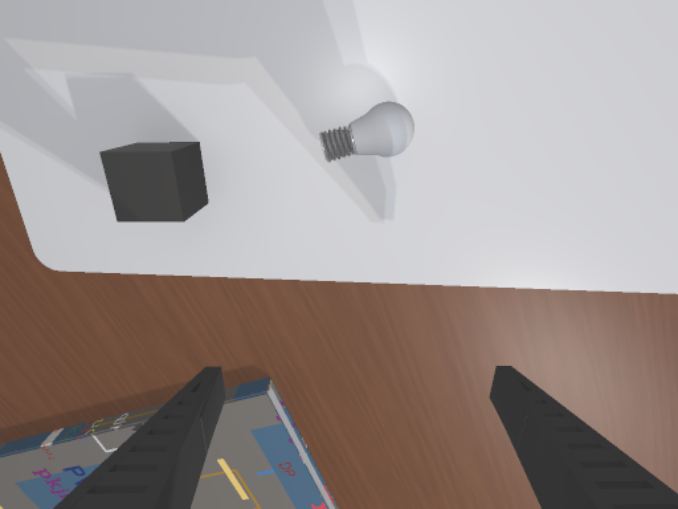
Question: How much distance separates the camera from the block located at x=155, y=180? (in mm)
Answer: 136 millimetres

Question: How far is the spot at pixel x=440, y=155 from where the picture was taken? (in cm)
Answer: 15.3 centimetres

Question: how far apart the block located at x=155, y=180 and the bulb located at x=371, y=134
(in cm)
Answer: 7.8 centimetres

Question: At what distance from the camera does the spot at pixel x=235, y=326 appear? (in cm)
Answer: 19.1 centimetres

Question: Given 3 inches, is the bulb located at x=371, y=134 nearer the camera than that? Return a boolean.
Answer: false

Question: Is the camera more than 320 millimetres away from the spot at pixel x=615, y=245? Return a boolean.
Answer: false

